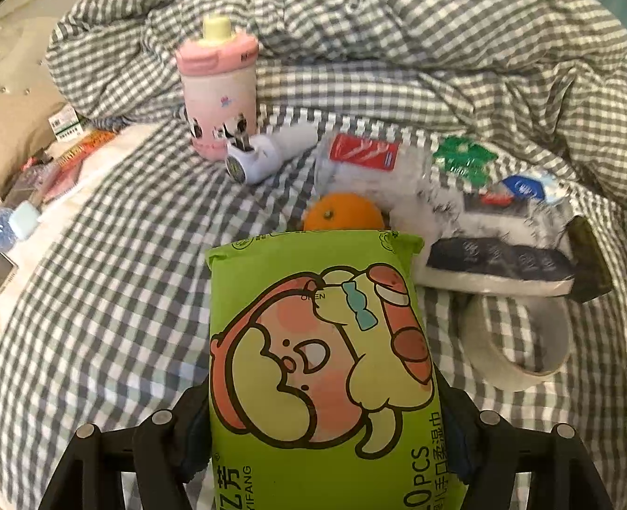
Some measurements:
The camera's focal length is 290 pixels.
I'd like the distance from the camera to the orange at [343, 212]. Answer in centimeters. Answer: Roughly 18.2cm
At what distance from the camera does the green wet-wipe pack at [322, 386] appear? Answer in centimeters. Answer: Roughly 7.8cm
Depth estimate for the spot at pixel [91, 395], please. Answer in centimeters. Answer: Roughly 14.0cm
Is the spot at pixel [363, 392] in excess of 3cm from the lens? Return a boolean. Answer: True
